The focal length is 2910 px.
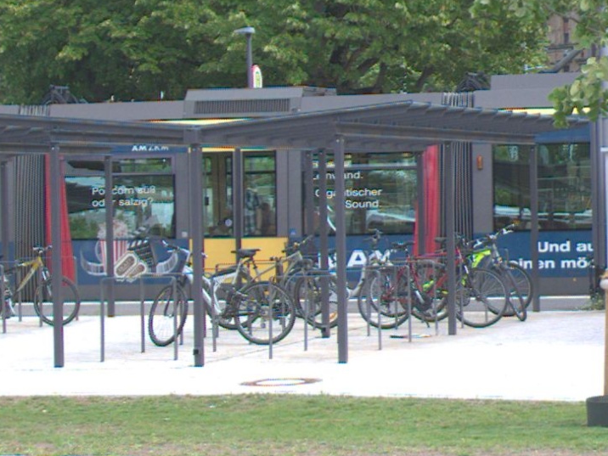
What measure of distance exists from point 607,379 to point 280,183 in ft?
57.7

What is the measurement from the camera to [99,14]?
244 feet

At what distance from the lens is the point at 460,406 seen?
24.2 m

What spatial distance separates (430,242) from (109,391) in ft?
28.8

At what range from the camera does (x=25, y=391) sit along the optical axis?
88.1ft

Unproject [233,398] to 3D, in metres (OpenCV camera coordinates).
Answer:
(-0.62, 1.50, 25.77)

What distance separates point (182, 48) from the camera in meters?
73.9

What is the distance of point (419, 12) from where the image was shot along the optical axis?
71618 millimetres

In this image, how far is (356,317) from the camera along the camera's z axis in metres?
34.6

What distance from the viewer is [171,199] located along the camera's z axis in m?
43.0

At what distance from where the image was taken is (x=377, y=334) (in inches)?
1301

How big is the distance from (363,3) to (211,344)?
1834 inches

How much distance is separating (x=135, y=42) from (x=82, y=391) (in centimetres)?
4886

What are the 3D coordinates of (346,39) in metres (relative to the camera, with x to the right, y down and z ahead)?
(1.06, -4.72, 73.21)

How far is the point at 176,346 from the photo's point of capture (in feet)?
105

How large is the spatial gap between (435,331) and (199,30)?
40.4m

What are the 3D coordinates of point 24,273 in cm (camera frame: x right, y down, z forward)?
(-359, 57, 3742)

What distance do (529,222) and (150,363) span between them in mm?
7330
